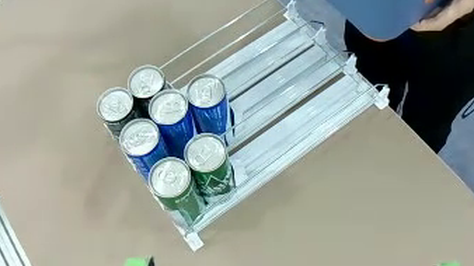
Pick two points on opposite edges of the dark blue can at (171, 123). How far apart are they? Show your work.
True span ≈ 4.5 cm
Opposite edges: (160, 130), (191, 114)
Span in pixels = √((191 − 160)² + (130 − 114)²) = 35 px
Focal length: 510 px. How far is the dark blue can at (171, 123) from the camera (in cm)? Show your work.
Distance = focal length × true span / span in pixels = 510 × 4.5 / 35 = 65.6 cm
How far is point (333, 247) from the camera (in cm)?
69.6
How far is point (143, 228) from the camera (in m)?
0.71
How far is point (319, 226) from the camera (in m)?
0.71
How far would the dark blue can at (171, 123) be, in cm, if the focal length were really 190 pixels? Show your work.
Distance = focal length × true span / span in pixels = 190 × 4.5 / 35 = 24.4 cm
